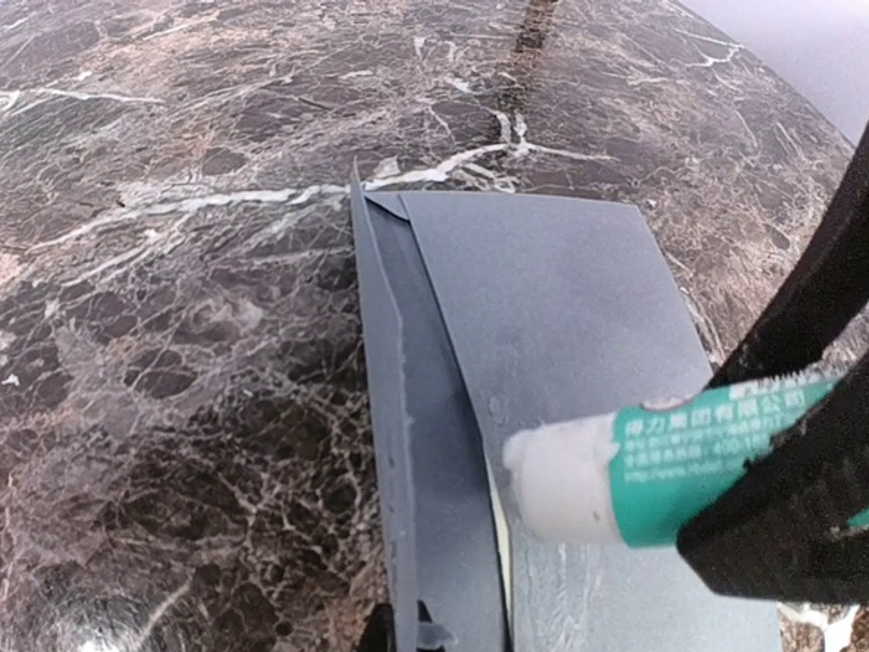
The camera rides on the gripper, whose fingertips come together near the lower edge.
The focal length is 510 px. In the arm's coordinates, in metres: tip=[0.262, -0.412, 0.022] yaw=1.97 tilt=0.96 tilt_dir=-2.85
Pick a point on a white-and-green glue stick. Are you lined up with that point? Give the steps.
White-and-green glue stick: at (624, 476)
Going straight down, the gripper lands at: (394, 622)
Offset right in the picture ≈ 0.024 m
Offset up in the picture ≈ 0.017 m
Picture right, in the arm's axes = (cos(yaw), sin(yaw)) = (cos(1.97), sin(1.97)) = (-0.389, 0.921)
Picture up, in the arm's axes = (-sin(yaw), cos(yaw)) = (-0.921, -0.389)
Move = offset right · picture right + offset up · picture up = 0.024 · (-0.389, 0.921) + 0.017 · (-0.921, -0.389) = (-0.025, 0.015) m
Target = tip + move = (0.262, -0.412) + (-0.025, 0.015) = (0.237, -0.397) m
Distance to move = √((-0.025)² + 0.015²) = 0.029 m
Lined up (within 0.02 m)? 0.029 ≥ 0.02, so no
